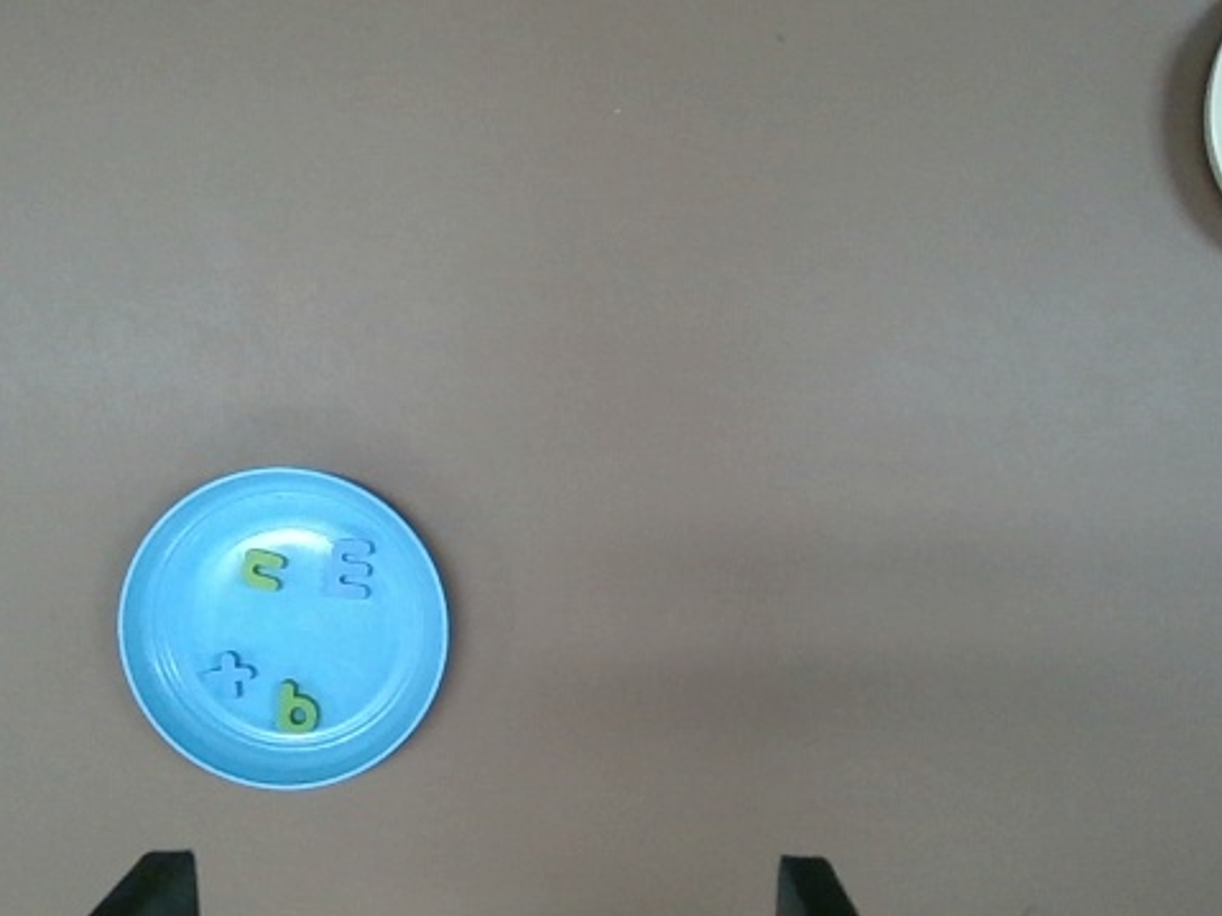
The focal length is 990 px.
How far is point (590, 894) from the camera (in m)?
0.66
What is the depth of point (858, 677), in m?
0.65
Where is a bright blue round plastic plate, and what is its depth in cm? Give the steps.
Position in the image: (281, 598)
Edges: (121, 628), (447, 628)
Size in pixels = 447 - 121 = 326 px
Real size ≈ 19.8 cm
Depth = focal length × real size / size in pixels = 990 × 19.8 / 326 = 60.1 cm
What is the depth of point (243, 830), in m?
0.64
